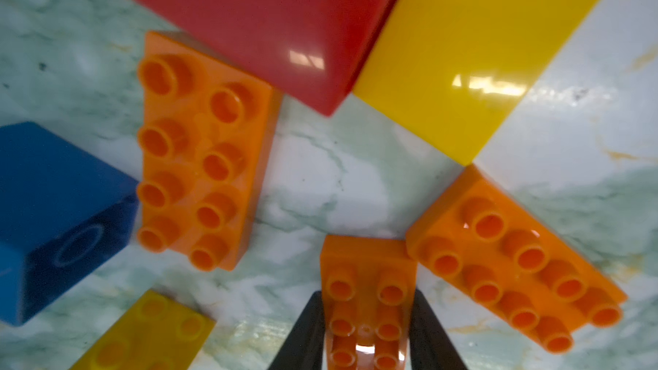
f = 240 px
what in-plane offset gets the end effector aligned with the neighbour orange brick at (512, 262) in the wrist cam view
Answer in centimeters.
Right by 4.4 cm, then up by 3.1 cm.
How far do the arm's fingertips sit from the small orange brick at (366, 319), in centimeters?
1.0 cm.
